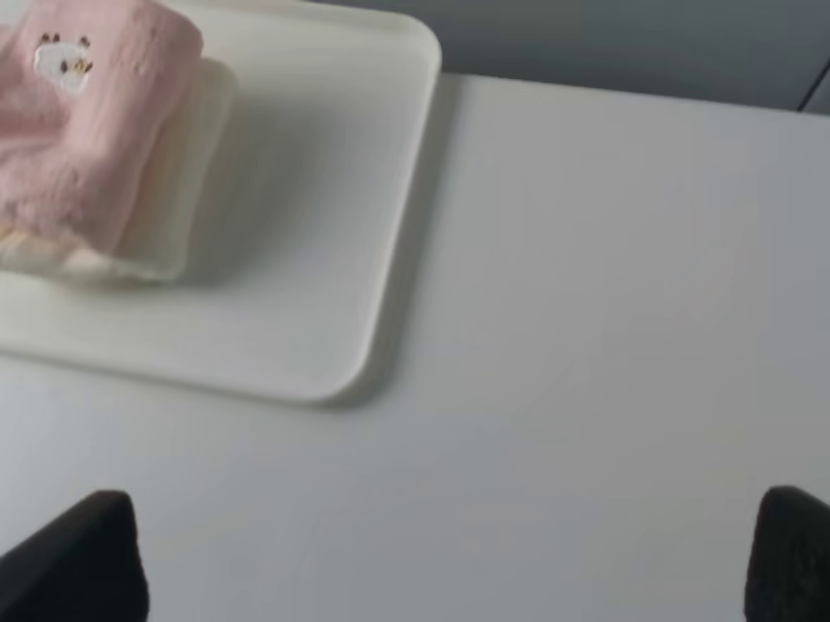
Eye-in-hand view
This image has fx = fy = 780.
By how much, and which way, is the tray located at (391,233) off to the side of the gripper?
Left 1.8 cm

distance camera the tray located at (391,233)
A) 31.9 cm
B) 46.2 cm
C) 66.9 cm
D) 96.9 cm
B)

